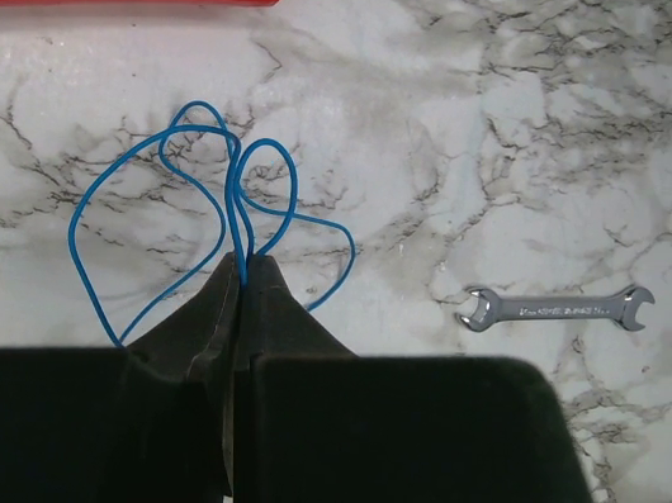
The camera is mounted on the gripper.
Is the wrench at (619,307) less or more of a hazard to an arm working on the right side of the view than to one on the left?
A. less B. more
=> B. more
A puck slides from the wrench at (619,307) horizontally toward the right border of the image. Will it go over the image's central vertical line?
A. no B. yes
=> A. no
